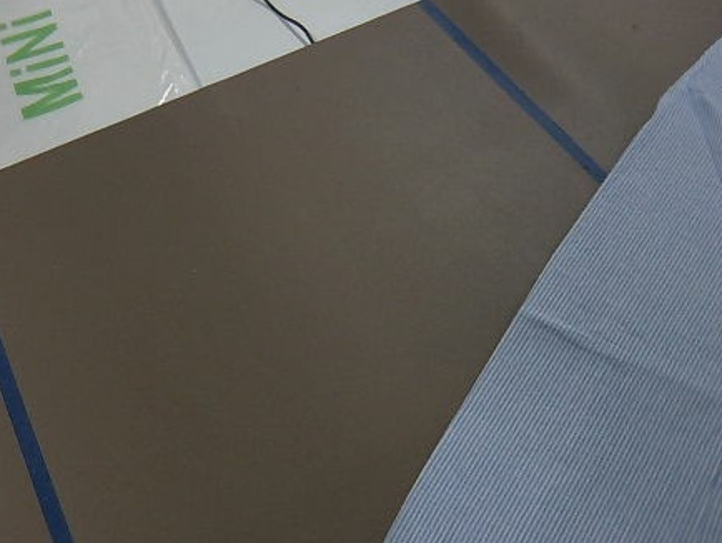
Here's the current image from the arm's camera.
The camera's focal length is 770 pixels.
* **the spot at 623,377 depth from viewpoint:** 17.7 inches.
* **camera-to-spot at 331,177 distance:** 21.2 inches.
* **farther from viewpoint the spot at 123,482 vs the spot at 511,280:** The spot at 511,280.
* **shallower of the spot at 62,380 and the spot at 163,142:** The spot at 62,380.
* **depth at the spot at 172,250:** 19.8 inches.
